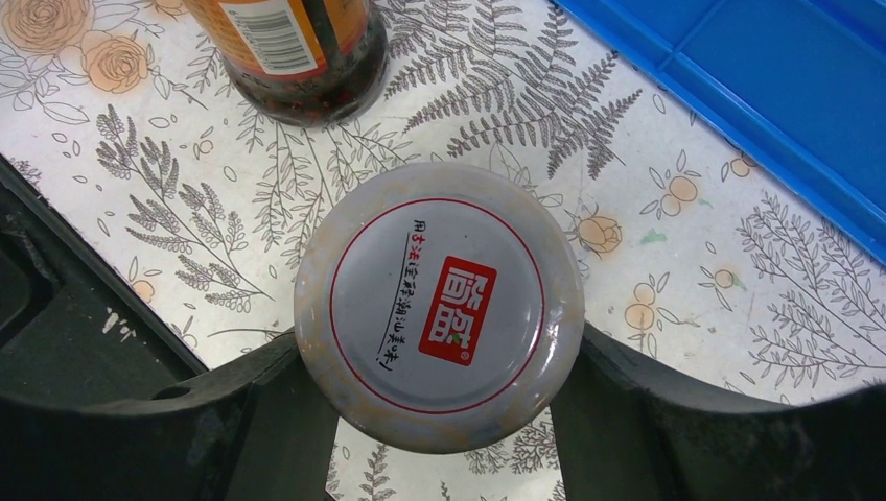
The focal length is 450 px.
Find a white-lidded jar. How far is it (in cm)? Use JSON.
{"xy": [441, 297], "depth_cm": 9.2}
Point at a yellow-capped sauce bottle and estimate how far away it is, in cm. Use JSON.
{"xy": [303, 47], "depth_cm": 14.2}
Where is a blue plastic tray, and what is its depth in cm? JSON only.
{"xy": [773, 63], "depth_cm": 16.2}
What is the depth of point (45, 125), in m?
0.194
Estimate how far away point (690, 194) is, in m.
0.200
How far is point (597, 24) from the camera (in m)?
0.203
